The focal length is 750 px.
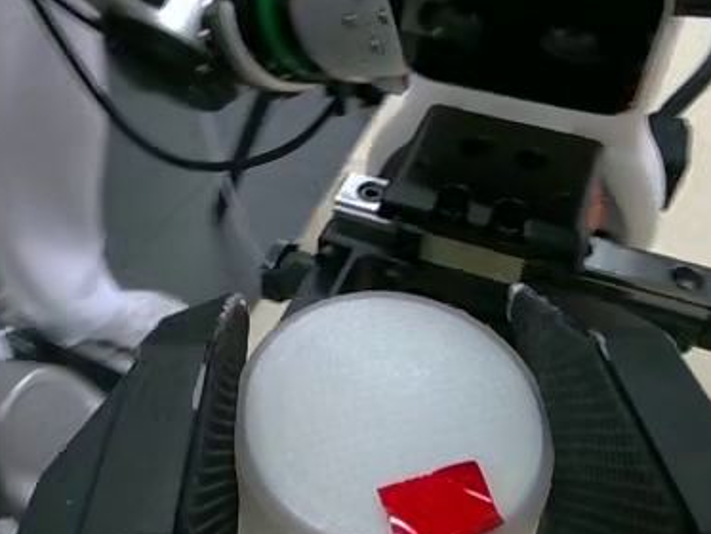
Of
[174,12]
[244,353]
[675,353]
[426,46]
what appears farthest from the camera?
[174,12]

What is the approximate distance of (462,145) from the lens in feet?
0.454

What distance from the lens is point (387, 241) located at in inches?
5.35

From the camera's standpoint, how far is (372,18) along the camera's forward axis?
24.5cm

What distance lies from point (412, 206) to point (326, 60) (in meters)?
0.156

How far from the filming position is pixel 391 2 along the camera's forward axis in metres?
0.121

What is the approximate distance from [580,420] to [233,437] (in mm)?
38

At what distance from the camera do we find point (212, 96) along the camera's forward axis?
1.033 ft

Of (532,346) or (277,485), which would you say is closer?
(277,485)

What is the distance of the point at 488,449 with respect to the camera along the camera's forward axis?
0.266 ft

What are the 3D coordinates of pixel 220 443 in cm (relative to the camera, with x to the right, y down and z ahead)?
(-1.4, 1.8, 7.7)

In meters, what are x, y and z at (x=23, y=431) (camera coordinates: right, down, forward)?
(-0.177, 0.088, 0.389)

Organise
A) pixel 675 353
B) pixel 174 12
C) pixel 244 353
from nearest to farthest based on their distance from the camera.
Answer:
pixel 675 353
pixel 244 353
pixel 174 12

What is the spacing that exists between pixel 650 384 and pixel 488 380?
0.021 metres

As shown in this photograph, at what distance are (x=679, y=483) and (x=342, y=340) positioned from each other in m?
0.042

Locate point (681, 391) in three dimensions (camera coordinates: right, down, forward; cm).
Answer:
(3.0, 1.2, 7.1)

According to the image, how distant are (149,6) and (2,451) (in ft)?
0.787

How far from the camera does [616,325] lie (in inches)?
3.30

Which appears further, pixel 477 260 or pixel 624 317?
pixel 477 260

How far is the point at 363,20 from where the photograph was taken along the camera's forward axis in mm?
247

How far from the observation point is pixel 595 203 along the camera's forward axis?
0.473ft

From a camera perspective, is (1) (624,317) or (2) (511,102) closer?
(1) (624,317)

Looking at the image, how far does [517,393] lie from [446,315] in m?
0.014
